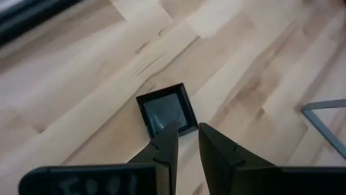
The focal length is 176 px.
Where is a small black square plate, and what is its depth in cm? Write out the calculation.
Location: (166, 110)
Edge pixels: (143, 121), (190, 105)
Span in pixels = sqrt((190 - 143)^2 + (121 - 105)^2) = 50 px
True span ≈ 6.2 cm
Distance from the camera = focal length * true span / span in pixels = 176 * 6.2 / 50 = 21.8 cm
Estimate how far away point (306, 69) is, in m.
0.304
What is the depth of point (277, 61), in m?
0.289
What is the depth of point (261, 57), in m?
0.281
